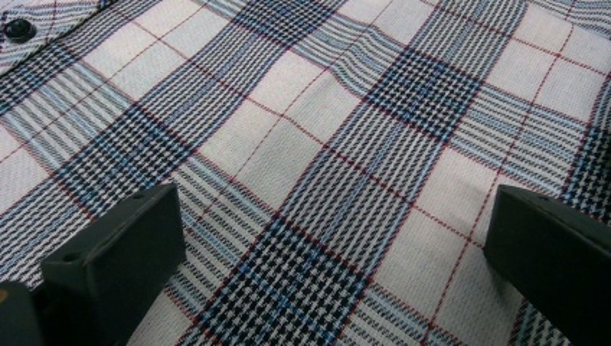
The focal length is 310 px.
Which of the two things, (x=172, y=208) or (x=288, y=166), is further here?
(x=288, y=166)

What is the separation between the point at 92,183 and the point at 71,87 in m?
0.048

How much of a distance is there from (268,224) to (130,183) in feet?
0.161

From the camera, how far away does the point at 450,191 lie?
10.3 centimetres

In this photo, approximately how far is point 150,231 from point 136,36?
10.8cm

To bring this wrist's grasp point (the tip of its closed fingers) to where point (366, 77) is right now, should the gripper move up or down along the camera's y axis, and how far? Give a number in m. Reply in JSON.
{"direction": "up", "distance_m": 0.045}

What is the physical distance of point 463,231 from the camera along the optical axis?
0.097m

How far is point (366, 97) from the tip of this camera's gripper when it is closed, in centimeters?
3.9

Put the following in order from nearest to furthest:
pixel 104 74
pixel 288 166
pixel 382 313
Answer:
pixel 382 313 → pixel 288 166 → pixel 104 74

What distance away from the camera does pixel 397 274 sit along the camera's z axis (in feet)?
0.297

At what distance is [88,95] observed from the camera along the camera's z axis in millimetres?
122

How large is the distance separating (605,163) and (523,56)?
0.167ft

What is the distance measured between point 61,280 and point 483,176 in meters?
0.115

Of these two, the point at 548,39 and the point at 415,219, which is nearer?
the point at 415,219

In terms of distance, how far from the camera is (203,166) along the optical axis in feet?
0.351

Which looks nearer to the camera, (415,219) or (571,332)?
(571,332)

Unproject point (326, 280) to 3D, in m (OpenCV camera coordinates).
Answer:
(0.006, 0.031, 0.090)

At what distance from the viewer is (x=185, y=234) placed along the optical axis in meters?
0.096

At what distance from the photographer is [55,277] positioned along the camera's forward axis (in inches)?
1.97

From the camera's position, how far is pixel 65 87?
0.124 metres

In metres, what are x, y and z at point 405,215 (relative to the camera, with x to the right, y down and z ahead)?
(0.032, 0.014, 0.099)

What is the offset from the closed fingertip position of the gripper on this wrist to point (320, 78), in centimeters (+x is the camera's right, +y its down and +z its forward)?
(-0.3, -4.4, 1.1)

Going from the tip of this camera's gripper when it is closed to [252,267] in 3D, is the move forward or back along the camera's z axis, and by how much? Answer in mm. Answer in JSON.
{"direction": "back", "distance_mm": 20}

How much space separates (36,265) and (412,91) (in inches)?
5.42

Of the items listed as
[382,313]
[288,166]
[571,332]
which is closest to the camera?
[571,332]

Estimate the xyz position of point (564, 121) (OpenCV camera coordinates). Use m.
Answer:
(0.095, -0.019, 0.114)

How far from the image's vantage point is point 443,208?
0.328ft
